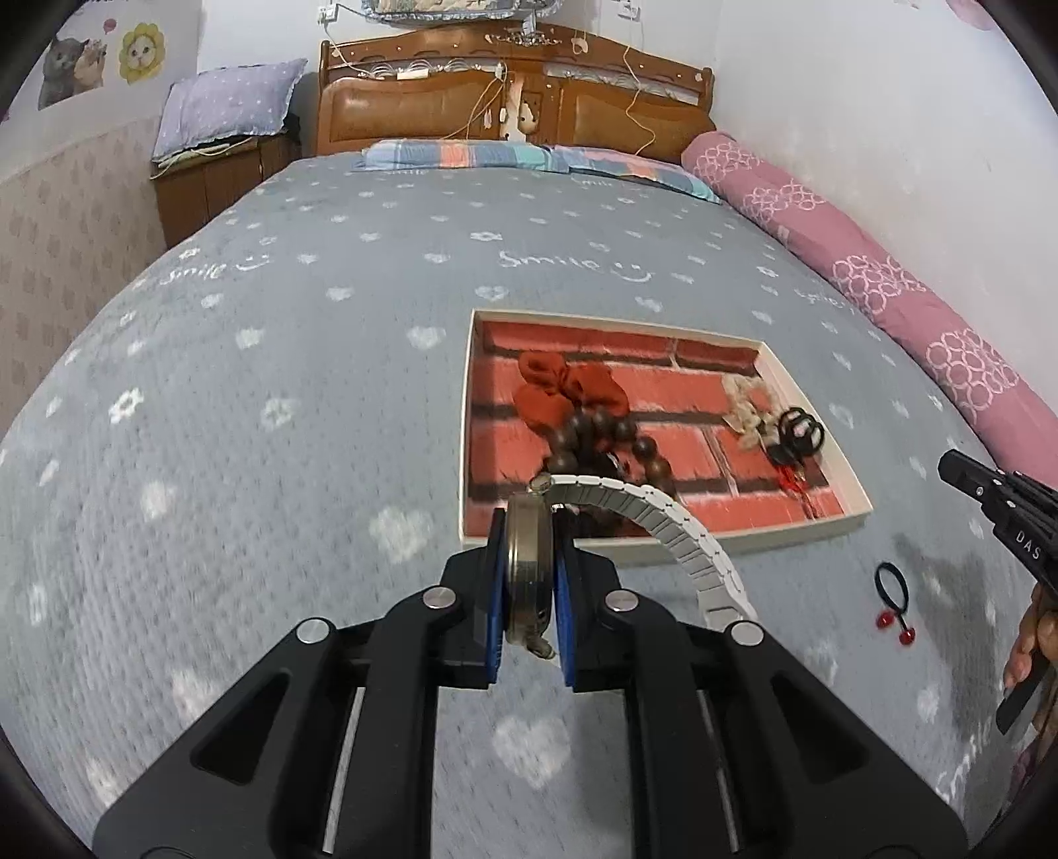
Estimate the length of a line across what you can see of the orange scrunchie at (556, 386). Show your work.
True span ≈ 7.5 cm
Edge pixels: (513, 398), (611, 375)
Apparent span = sqrt((611 - 513)^2 + (398 - 375)^2) = 101 px
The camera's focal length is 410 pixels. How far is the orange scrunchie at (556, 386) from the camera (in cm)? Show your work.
Distance from the camera = focal length * true span / apparent span = 410 * 7.5 / 101 = 30.4 cm
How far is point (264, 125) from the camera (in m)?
0.991
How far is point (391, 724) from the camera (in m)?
0.043
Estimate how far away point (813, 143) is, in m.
0.927
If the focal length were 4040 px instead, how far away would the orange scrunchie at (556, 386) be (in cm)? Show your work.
Distance from the camera = focal length * true span / apparent span = 4040 * 7.5 / 101 = 300.0 cm
